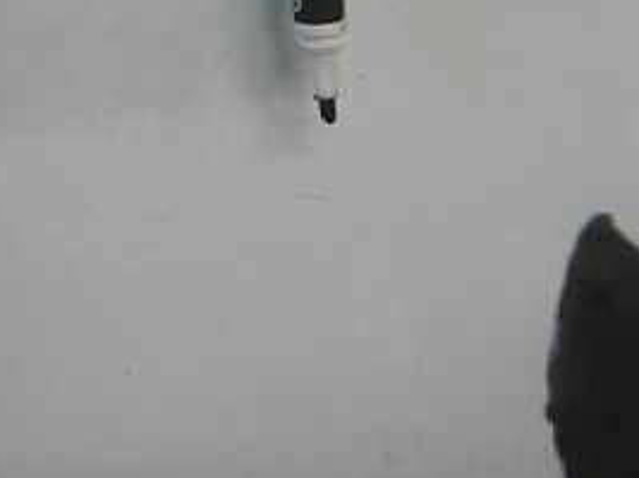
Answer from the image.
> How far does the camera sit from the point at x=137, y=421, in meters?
approximately 0.378 m
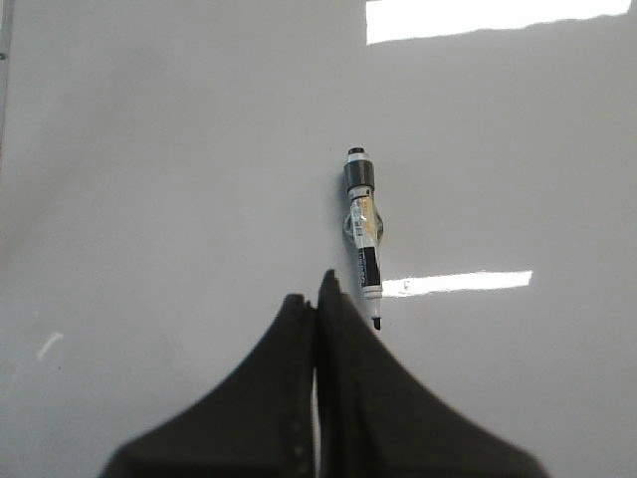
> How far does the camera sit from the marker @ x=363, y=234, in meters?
approximately 0.351 m
